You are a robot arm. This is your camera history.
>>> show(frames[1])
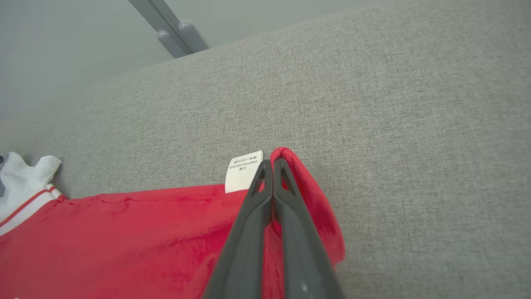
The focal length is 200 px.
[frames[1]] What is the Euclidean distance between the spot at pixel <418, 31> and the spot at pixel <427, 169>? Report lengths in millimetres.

126 mm.

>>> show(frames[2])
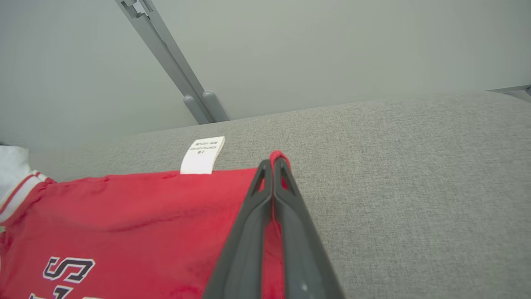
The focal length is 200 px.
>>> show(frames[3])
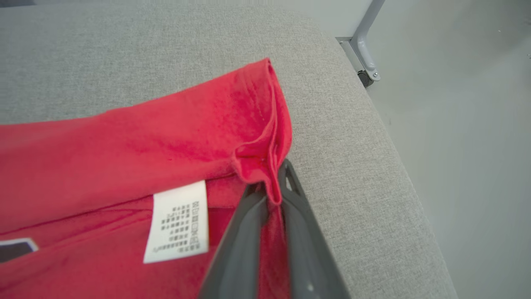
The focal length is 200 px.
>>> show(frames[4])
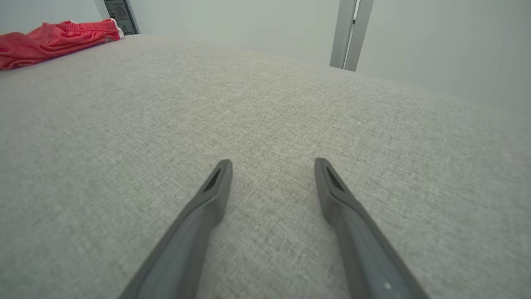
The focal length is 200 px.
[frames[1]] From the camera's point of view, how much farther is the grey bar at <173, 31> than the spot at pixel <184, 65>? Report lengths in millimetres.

289 mm.

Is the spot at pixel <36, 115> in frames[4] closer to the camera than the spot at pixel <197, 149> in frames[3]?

No.

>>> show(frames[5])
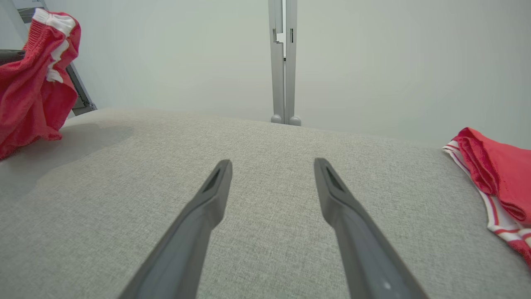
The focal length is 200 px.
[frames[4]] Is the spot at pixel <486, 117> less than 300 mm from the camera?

Yes.

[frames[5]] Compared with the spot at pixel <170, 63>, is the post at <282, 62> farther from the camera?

No.

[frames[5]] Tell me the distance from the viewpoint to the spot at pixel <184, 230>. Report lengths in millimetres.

67 mm.

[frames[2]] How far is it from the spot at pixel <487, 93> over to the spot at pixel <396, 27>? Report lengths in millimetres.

284 mm.

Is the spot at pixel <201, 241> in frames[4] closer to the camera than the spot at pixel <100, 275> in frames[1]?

Yes.

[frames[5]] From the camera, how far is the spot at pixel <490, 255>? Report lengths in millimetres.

153 mm.

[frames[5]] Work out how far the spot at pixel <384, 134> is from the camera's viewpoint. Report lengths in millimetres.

634 mm.

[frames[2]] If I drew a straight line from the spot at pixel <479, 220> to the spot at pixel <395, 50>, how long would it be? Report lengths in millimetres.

469 mm.

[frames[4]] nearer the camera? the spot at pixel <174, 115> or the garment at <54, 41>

The spot at pixel <174, 115>.

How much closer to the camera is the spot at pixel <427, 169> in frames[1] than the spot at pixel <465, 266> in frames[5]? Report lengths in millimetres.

24 mm.

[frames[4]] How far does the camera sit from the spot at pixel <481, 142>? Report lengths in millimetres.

133 mm.

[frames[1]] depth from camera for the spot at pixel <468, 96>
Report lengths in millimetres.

135 mm.

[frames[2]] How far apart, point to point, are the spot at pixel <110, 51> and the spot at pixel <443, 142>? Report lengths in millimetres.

736 mm.

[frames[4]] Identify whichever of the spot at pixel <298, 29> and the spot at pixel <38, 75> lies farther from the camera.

The spot at pixel <298, 29>.

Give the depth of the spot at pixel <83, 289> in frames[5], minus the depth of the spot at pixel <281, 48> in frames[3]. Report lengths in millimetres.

-91 mm.

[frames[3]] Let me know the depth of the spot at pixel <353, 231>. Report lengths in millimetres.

161 mm.

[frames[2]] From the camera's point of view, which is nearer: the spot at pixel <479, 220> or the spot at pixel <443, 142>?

The spot at pixel <479, 220>.

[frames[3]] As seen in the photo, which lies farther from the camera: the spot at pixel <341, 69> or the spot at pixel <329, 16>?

The spot at pixel <329, 16>.

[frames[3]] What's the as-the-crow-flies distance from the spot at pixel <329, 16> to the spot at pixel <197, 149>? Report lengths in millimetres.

736 mm.

